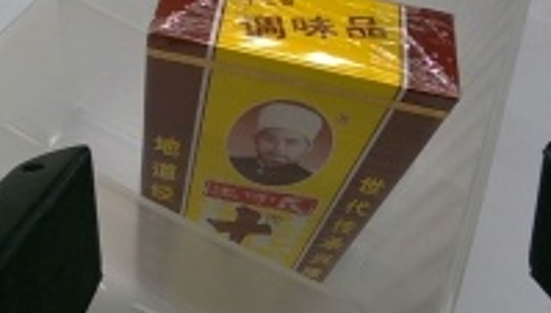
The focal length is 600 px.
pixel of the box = (297,106)
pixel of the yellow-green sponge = not visible
